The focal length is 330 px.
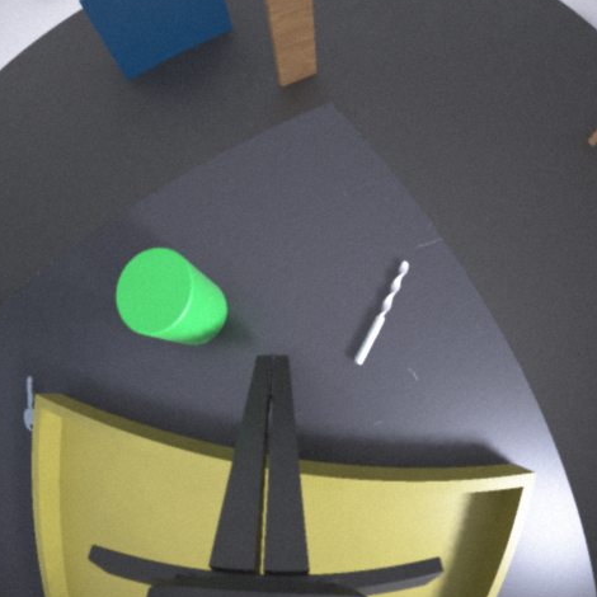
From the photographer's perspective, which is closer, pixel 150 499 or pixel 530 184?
pixel 150 499

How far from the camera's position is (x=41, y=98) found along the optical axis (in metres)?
1.61

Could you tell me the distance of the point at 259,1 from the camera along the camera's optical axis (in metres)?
1.62

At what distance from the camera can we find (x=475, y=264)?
1.13m

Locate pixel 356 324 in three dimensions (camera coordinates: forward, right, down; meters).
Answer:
(0.182, 0.033, 0.015)

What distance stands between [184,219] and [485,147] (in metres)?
1.55

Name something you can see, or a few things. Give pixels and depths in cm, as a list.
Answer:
- key (29, 409): 17.7 cm
- tray (187, 503): 16.2 cm
- cylinder (169, 299): 13.5 cm

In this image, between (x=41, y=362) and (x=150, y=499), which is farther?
(x=41, y=362)

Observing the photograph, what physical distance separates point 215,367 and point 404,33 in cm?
220.0

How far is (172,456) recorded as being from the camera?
14.8cm

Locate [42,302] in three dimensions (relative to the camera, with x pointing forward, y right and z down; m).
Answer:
(0.199, -0.198, 0.007)

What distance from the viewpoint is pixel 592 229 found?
1.12 m

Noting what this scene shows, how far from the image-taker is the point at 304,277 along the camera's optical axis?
190mm

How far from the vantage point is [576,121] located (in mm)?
1263

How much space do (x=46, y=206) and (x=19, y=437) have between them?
5.710 feet

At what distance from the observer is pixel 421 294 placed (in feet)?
0.60

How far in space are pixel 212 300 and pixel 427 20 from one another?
2.44 m
